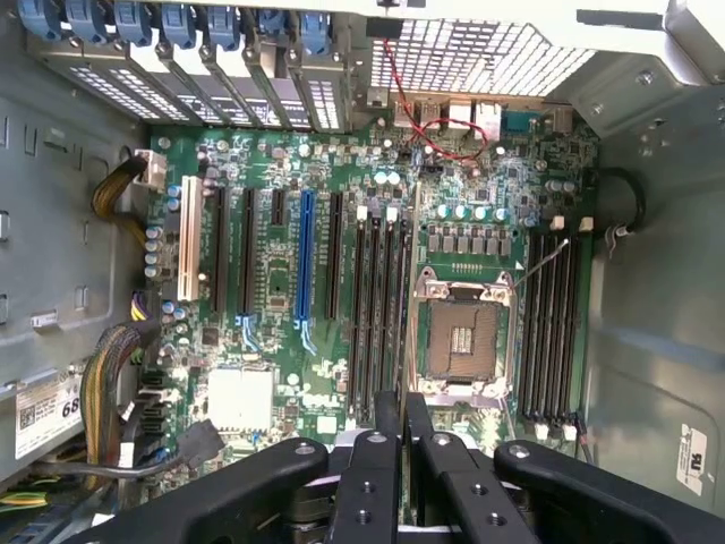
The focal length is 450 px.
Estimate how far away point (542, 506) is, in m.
0.096
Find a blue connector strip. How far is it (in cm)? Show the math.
Location: (305, 254)
Opposite edges: (302, 321), (309, 190)
Size in the image = √((309 − 302)² + (321 − 190)²) = 131 px
Real size ≈ 9.1 cm
Depth = focal length × real size ÷ size in the image = 450 × 9.1 ÷ 131 = 31.3 cm
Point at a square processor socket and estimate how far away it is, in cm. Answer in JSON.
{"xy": [463, 340], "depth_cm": 32.2}
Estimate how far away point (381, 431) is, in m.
0.117
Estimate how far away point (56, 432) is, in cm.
24.7
